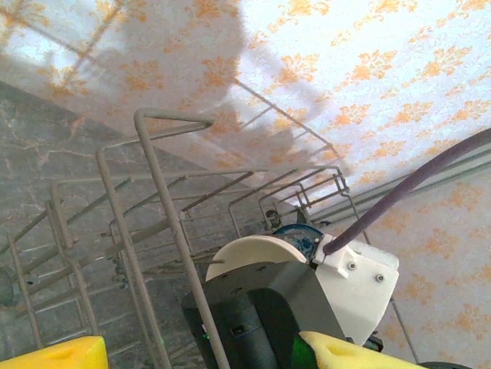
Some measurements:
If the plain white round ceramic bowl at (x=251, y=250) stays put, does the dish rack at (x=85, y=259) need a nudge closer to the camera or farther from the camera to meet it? farther
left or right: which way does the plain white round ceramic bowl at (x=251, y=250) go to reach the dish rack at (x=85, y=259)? left
